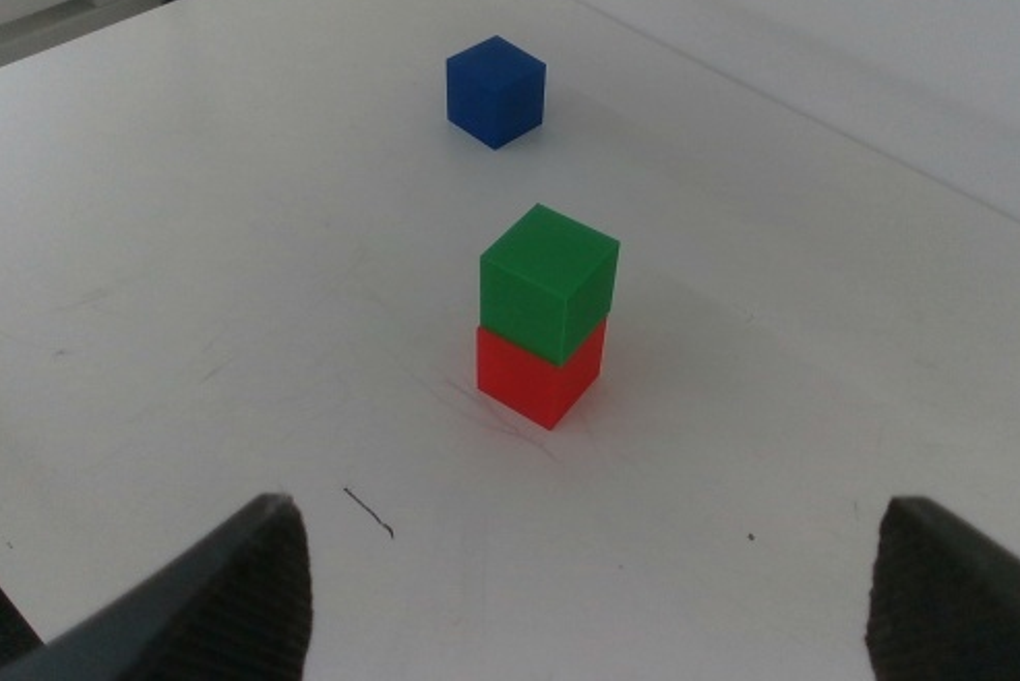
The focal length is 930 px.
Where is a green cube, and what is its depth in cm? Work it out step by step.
Location: (549, 263)
Edges: (515, 344), (576, 222)
Apparent span = sqrt((576 - 515)**2 + (344 - 222)**2) = 136 px
Actual span ~ 7.0 cm
Distance from the camera = focal length * actual span / apparent span = 930 * 7.0 / 136 = 47.9 cm
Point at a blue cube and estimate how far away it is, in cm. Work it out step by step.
Location: (493, 71)
Edges: (496, 36), (496, 147)
Apparent span = 147 - 36 = 111 px
Actual span ~ 8.4 cm
Distance from the camera = focal length * actual span / apparent span = 930 * 8.4 / 111 = 70.4 cm
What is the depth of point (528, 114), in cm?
70.3
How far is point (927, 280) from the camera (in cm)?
62.9
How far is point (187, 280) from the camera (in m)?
0.58
